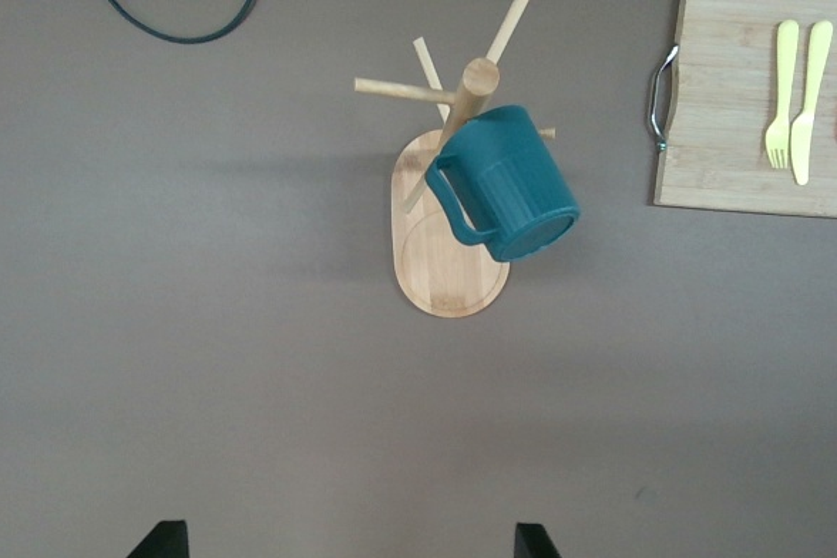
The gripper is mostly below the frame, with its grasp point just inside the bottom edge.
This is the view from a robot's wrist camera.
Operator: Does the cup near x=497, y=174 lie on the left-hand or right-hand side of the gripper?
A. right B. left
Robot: A. right
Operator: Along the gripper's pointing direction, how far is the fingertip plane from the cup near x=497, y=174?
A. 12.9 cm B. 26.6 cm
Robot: B. 26.6 cm
